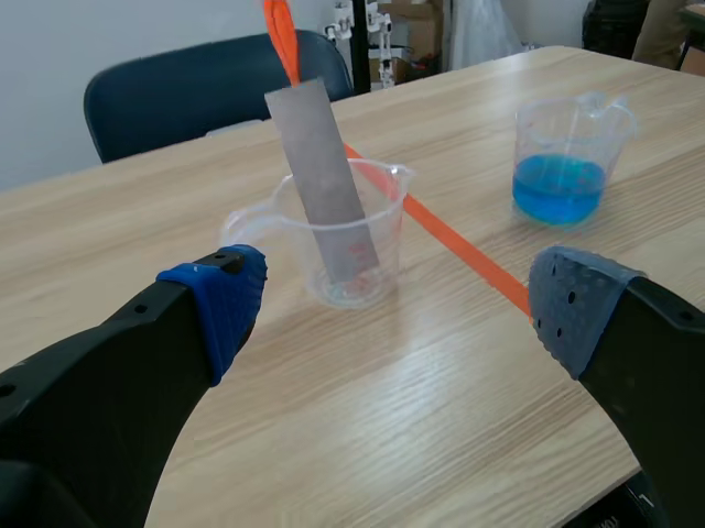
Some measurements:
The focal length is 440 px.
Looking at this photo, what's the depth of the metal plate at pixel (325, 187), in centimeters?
Somewhere near 32.8 centimeters.
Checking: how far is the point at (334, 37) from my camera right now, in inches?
It's about 75.0 inches away.
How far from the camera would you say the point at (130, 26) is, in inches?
43.8 inches.
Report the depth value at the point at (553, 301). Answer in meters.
Somewhere near 0.113 meters.
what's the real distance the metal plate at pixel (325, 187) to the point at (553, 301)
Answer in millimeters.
Straight line: 239 millimeters.
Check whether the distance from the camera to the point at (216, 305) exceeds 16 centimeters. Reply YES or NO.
NO.
